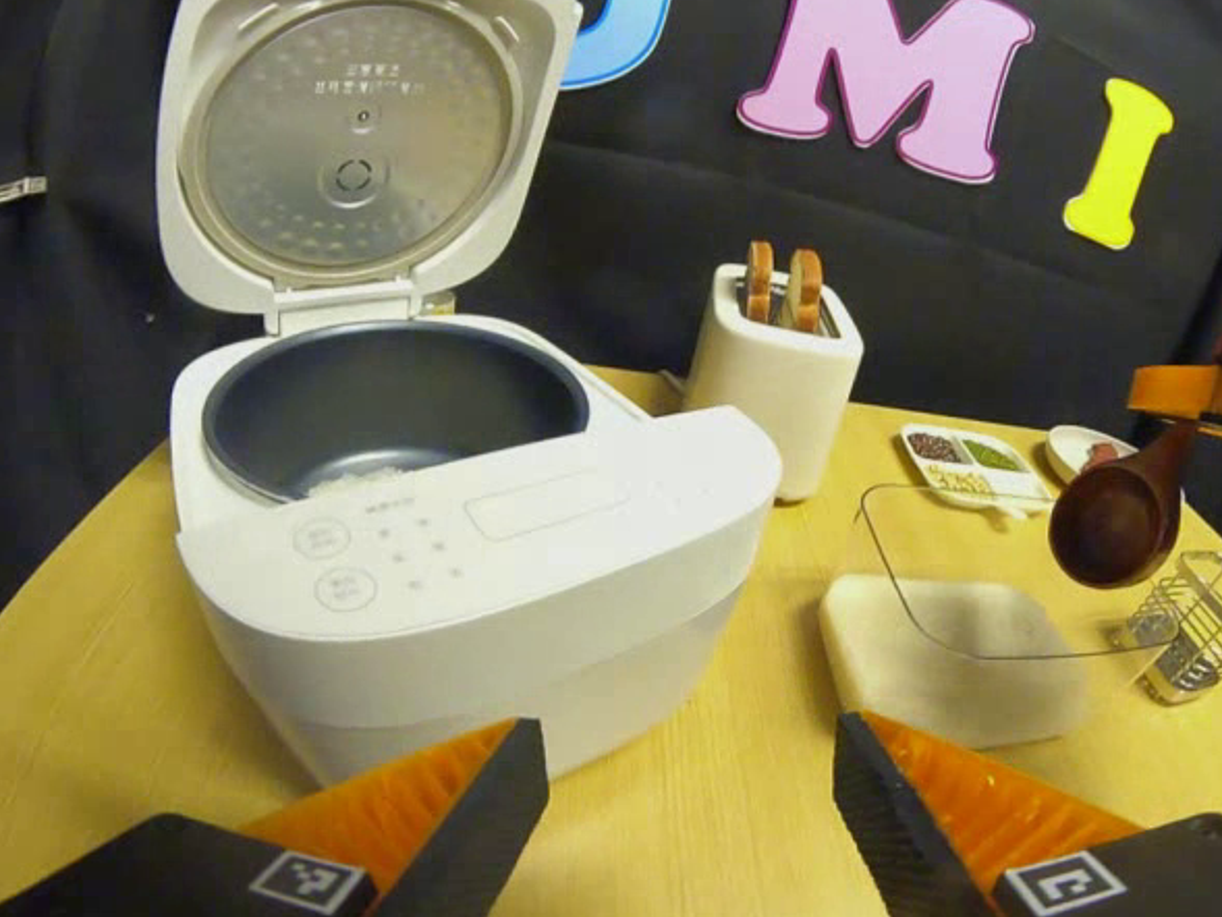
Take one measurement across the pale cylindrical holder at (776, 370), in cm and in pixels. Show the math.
Real size ≈ 13.0 cm
Edges: (691, 363), (845, 405)
Apparent size = sqrt((845 - 691)^2 + (405 - 363)^2) = 160 px
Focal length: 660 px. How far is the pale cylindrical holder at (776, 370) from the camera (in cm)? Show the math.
Depth = focal length * real size / apparent size = 660 * 13.0 / 160 = 53.6 cm
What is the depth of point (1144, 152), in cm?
71.6
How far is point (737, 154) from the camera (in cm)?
68.9
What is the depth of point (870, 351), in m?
0.829
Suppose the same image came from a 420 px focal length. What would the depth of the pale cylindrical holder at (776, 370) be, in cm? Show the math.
Depth = focal length * real size / apparent size = 420 * 13.0 / 160 = 34.1 cm
